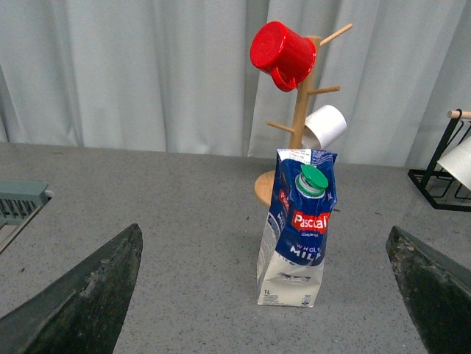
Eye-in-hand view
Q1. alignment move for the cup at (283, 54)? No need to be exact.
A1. 55 mm right, then 18 mm up.

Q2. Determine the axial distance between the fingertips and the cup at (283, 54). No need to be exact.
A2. 344 mm.

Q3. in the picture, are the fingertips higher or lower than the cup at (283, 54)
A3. Lower.

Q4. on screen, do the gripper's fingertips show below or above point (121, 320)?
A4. Above.

